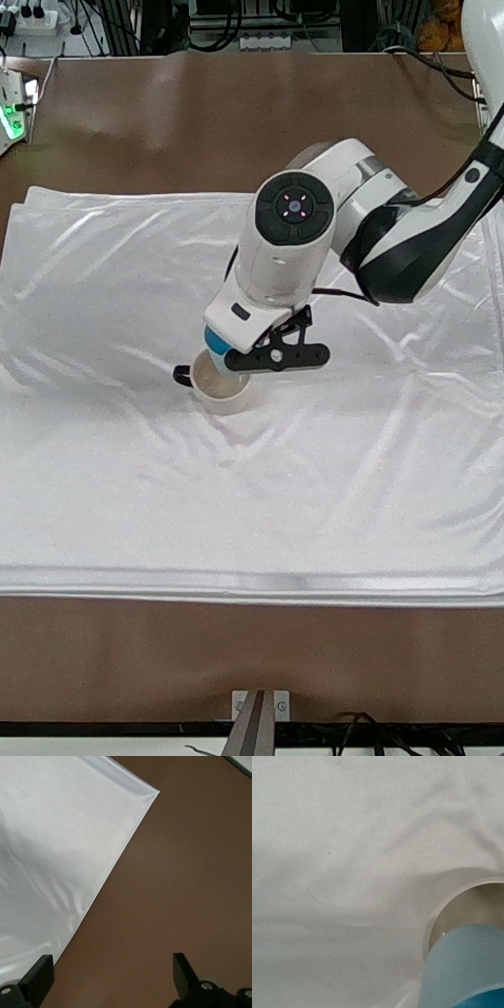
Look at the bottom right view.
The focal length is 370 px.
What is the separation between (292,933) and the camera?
0.324 m

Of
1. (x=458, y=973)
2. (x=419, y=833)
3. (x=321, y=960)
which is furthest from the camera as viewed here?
(x=321, y=960)

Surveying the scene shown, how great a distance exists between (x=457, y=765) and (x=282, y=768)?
13.6cm

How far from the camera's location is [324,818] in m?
0.308

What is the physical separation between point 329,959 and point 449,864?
0.433 ft

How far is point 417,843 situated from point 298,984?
0.526 feet

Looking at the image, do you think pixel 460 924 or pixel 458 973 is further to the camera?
pixel 460 924

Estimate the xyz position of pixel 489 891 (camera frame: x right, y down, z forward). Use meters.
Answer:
(0.095, 0.008, 0.305)

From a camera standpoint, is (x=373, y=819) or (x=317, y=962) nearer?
(x=373, y=819)

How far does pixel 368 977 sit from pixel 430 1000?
0.600 feet

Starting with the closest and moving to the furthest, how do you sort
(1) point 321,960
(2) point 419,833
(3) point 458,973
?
1. (3) point 458,973
2. (2) point 419,833
3. (1) point 321,960

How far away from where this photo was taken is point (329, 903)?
318 mm

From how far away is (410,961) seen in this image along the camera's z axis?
32.2cm

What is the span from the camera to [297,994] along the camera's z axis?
33.2 centimetres

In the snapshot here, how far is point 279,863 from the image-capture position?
316 mm

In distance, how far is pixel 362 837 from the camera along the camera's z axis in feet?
1.010

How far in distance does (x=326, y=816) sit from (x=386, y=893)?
0.257 ft

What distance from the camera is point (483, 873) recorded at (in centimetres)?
30.5

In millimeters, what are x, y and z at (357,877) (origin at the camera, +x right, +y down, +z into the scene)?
(-16, -3, 313)

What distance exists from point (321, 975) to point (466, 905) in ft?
0.461

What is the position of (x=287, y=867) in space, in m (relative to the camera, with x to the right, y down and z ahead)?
(-0.072, -0.011, 0.316)

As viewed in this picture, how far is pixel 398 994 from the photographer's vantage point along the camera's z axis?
326mm
